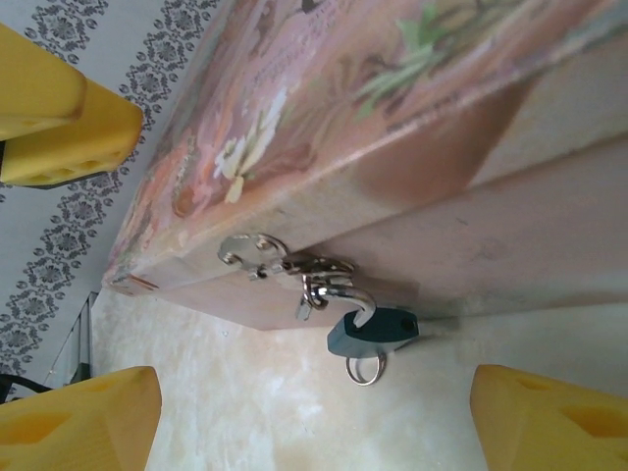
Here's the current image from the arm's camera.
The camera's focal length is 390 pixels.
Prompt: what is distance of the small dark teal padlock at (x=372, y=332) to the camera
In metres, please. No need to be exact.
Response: 0.12

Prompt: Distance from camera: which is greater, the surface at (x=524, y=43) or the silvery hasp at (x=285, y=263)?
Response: silvery hasp at (x=285, y=263)

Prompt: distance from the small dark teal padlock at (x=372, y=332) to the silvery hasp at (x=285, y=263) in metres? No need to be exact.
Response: 0.04

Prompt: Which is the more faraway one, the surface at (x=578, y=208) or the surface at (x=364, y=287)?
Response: surface at (x=364, y=287)

